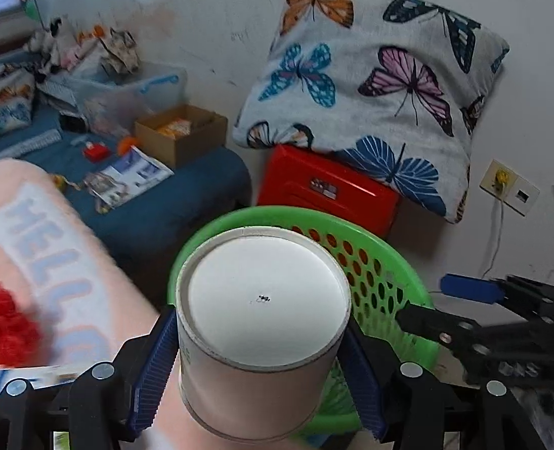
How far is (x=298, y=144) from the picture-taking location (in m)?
0.625

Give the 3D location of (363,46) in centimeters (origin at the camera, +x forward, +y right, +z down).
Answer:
(54.1, 18.0, -36.0)

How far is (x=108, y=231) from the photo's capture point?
27.48 inches

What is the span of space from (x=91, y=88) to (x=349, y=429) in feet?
3.817

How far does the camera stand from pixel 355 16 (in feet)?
1.757

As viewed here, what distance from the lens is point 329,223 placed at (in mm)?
389

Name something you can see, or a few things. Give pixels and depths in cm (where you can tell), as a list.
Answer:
- white paper cup (260,333): 8.1 cm
- red net scrap (2,325)
- green perforated waste basket (386,272): 36.3 cm

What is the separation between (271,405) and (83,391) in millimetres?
58

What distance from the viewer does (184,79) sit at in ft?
3.438

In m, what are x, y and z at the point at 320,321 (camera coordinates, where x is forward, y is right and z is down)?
(0.086, 0.013, 0.028)

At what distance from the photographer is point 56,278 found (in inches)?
9.35

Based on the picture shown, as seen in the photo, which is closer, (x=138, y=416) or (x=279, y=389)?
(x=138, y=416)

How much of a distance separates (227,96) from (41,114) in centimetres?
107.7

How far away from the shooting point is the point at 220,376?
79mm

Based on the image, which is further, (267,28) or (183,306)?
(267,28)

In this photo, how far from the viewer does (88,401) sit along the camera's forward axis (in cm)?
5.6

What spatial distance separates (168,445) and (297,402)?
132 millimetres

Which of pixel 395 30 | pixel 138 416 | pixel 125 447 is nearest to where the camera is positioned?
pixel 138 416
